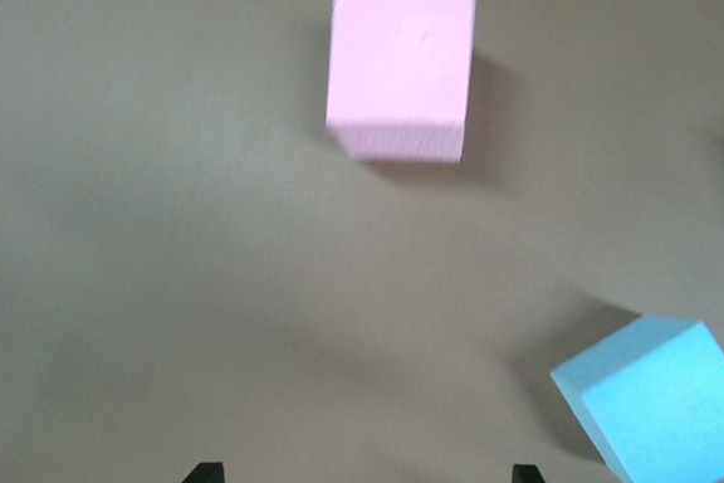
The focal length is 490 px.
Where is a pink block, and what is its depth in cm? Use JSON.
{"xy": [401, 53], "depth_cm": 20.3}
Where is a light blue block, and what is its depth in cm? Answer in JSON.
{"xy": [655, 393], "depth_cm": 19.9}
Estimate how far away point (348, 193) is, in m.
0.267
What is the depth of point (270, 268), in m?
0.273
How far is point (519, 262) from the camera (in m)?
0.261
